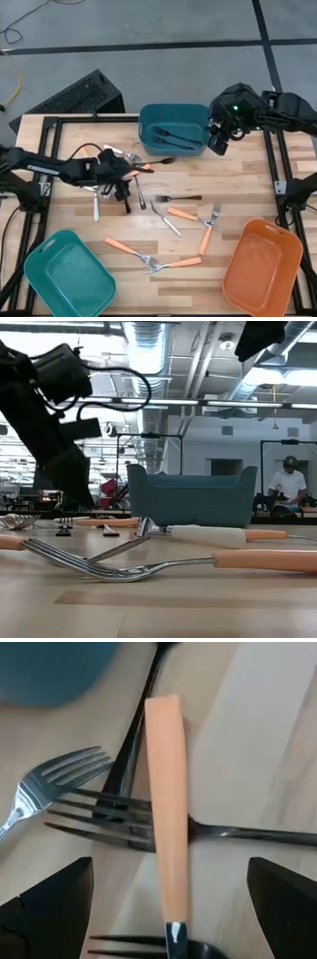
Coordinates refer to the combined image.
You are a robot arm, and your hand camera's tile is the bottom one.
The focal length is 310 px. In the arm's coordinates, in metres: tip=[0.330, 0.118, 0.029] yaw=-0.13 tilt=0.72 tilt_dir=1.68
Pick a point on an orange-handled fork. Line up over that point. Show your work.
Orange-handled fork: at (166, 814)
Where the gripper would land: (180, 883)
Offset right in the image ≈ -0.004 m
Offset up in the image ≈ 0.031 m
Image right, in the arm's axes = (cos(yaw), sin(yaw)) = (cos(-0.13), sin(-0.13)) = (0.992, -0.130)
Image up, in the arm's axes = (-sin(yaw), cos(yaw)) = (0.130, 0.992)
Move = offset right × image right + offset up × image up = -0.004 × (0.992, -0.130) + 0.031 × (0.130, 0.992) = (0.000, 0.031) m
Target = tip + move = (0.330, 0.118) + (0.000, 0.031) = (0.330, 0.149) m
Distance to move = √(0.000² + 0.031²) = 0.031 m
Lined up before the move (within 0.02 m)? 0.031 ≥ 0.02, so no
